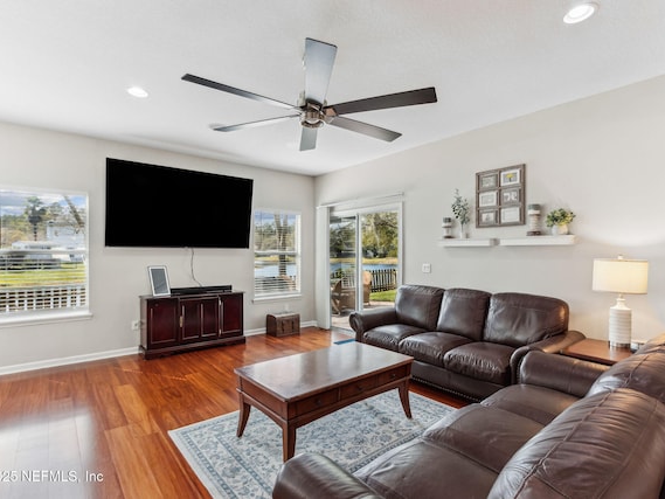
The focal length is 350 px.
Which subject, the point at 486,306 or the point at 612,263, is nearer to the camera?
the point at 612,263

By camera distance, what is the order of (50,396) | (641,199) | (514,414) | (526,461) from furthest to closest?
(50,396) → (641,199) → (514,414) → (526,461)

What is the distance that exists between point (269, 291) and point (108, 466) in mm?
3899

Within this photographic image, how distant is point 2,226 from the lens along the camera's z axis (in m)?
4.13

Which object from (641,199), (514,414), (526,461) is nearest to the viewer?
(526,461)

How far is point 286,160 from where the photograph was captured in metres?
5.43

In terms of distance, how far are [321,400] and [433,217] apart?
9.87ft

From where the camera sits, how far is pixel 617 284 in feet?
8.49

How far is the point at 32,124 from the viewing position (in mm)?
4100

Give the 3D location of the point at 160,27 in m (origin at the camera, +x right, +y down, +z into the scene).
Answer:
(-1.08, -1.40, 2.28)

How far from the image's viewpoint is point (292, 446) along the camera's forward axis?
2095mm

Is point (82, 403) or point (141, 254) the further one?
point (141, 254)

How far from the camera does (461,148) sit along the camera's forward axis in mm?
4193

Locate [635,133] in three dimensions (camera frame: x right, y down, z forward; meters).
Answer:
(2.58, -0.98, 2.88)

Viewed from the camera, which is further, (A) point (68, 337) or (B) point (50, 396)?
(A) point (68, 337)

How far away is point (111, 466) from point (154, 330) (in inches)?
95.7

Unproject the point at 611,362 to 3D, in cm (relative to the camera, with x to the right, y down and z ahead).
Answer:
(197, 80, 240)

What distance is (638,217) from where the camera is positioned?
2.87m

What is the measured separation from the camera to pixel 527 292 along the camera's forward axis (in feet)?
11.8

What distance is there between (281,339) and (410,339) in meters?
2.58

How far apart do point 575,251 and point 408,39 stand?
8.09 feet

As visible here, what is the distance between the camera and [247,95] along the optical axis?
2293 millimetres

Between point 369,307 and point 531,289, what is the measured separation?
2.62 metres
